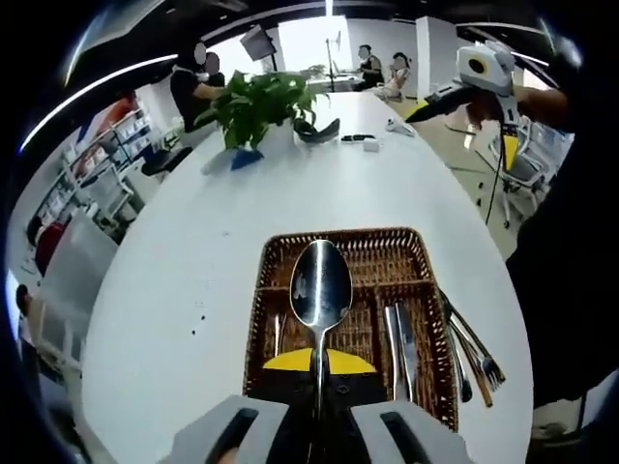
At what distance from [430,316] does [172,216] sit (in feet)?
2.38

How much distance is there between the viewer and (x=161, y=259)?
1.379 ft

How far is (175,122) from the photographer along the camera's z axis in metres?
2.87

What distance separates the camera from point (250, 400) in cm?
5.6

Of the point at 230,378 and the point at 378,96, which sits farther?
the point at 378,96

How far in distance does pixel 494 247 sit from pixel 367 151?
463mm

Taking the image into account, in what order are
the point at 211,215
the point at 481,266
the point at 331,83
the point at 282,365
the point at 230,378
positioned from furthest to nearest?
1. the point at 331,83
2. the point at 211,215
3. the point at 481,266
4. the point at 230,378
5. the point at 282,365

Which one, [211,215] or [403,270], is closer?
[403,270]

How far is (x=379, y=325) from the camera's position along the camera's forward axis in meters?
0.24

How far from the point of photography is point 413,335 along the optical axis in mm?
250

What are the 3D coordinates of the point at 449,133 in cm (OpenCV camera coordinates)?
(197.7, -178.9, 229.5)

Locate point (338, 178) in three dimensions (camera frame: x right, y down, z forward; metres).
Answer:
(0.045, -0.185, 0.502)

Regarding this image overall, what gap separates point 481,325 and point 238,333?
0.40 meters

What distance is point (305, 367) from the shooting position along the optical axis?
8.5 centimetres

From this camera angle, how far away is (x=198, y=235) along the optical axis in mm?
447

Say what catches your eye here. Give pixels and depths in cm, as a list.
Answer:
- white table [193,271]: 38.0 cm
- spoon [320,285]: 12.7 cm
- wicker cutlery tray [406,244]: 32.7 cm
- potted plant [256,106]: 43.2 cm

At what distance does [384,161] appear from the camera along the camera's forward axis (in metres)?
0.53

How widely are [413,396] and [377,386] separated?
215 millimetres
